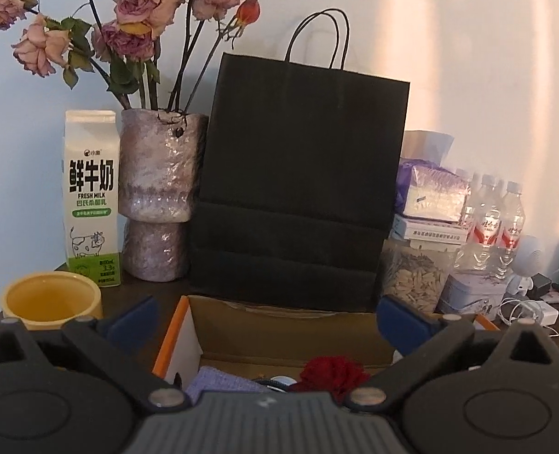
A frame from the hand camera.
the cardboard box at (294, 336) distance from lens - 0.331 meters.
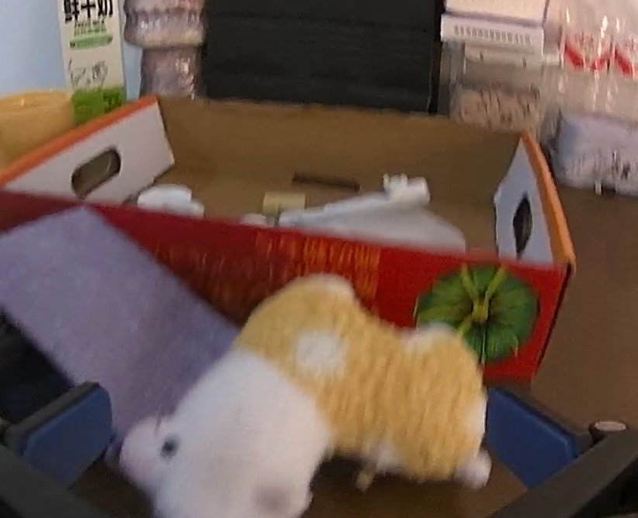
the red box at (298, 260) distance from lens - 0.274 meters.
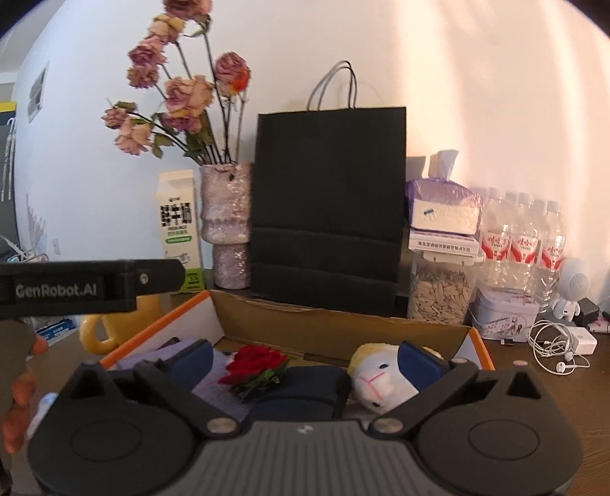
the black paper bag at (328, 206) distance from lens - 0.429 meters.
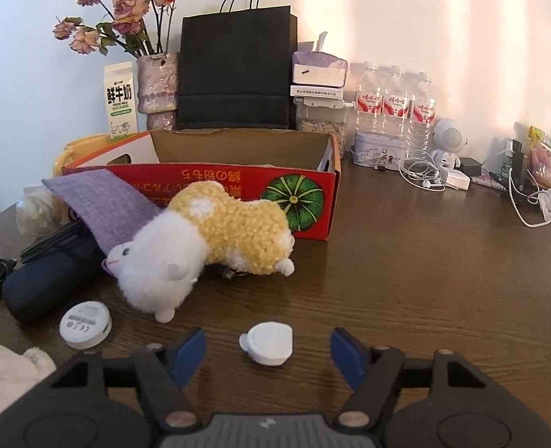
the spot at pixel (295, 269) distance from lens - 0.249 meters.
